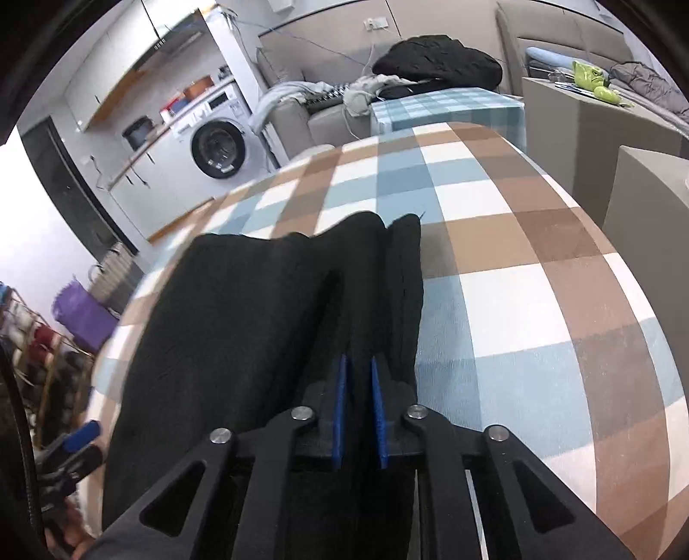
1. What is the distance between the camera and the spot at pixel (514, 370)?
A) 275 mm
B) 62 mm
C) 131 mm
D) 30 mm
C)
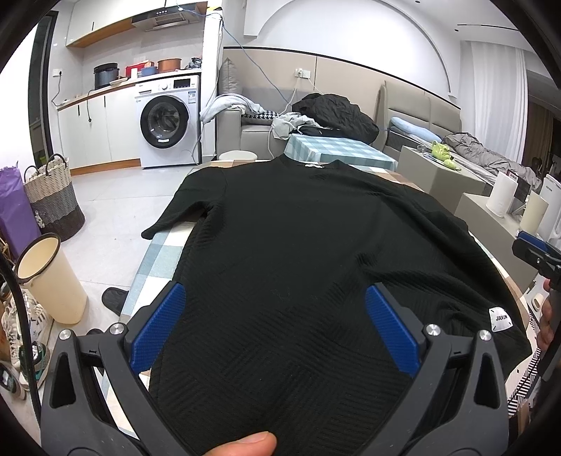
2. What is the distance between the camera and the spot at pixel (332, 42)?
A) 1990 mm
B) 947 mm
A)
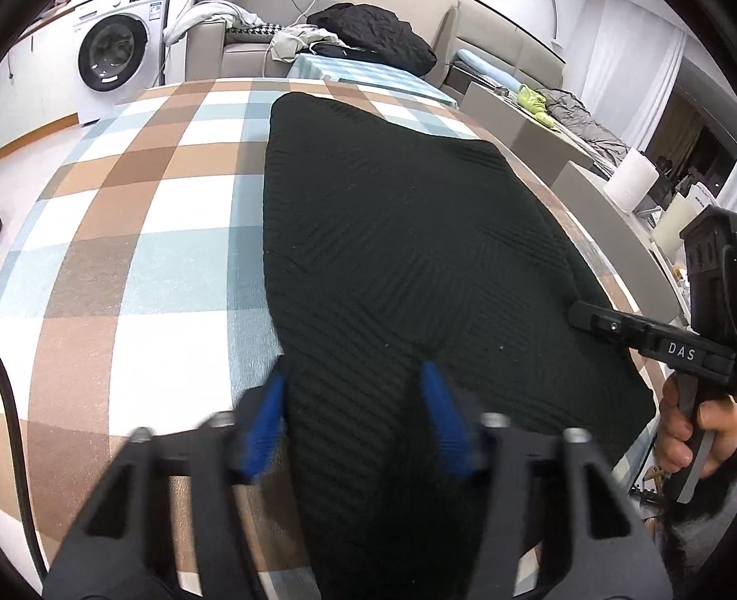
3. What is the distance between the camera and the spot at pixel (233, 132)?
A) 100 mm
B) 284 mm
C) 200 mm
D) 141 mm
B)
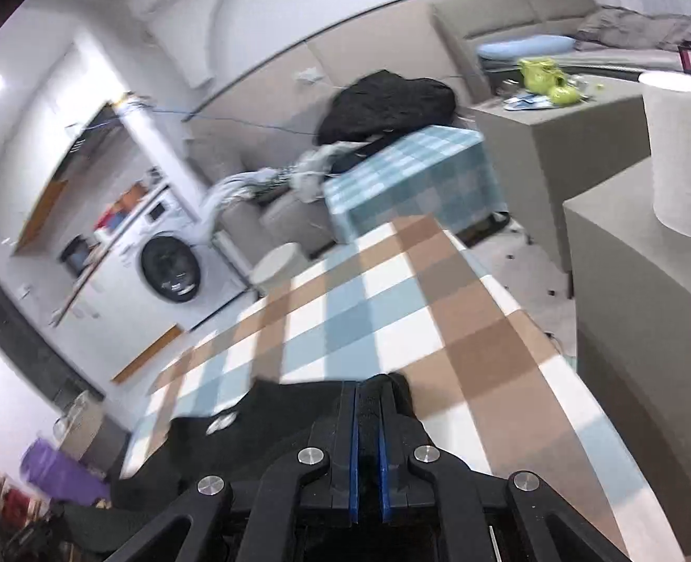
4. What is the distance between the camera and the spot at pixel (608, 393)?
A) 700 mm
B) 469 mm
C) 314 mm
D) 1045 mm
C)
